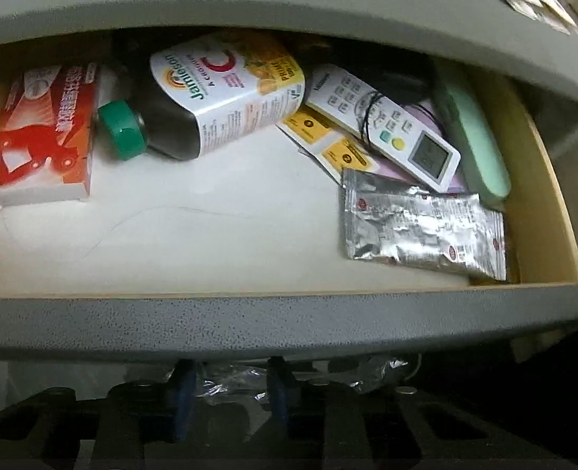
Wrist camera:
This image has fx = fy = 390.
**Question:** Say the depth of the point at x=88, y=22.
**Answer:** The distance between the lens and the point at x=88, y=22 is 15.3 cm.

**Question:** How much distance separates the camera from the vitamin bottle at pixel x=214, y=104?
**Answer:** In this image, the depth of the vitamin bottle at pixel x=214, y=104 is roughly 21.3 cm.

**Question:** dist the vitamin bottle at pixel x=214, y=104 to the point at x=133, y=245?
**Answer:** From the vitamin bottle at pixel x=214, y=104 to the point at x=133, y=245 it is 9.6 cm.

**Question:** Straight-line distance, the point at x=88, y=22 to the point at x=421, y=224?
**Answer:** The actual distance between the point at x=88, y=22 and the point at x=421, y=224 is close to 23.6 cm.

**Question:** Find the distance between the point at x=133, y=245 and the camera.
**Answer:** Seen from the camera, the point at x=133, y=245 lies at a depth of 22.8 cm.

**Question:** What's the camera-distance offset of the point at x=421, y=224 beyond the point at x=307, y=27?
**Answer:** The point at x=421, y=224 is more remote from the camera than the point at x=307, y=27 by 9.3 cm.

